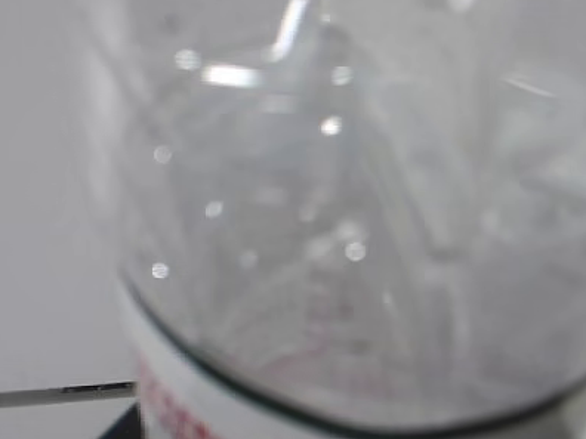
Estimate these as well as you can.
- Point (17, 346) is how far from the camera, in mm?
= 386
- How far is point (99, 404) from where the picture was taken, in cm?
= 39.3
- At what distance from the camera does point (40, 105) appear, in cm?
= 36.8
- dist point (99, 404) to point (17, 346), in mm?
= 52
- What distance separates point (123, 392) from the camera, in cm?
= 39.8
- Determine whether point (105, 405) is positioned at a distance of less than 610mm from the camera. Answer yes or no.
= yes
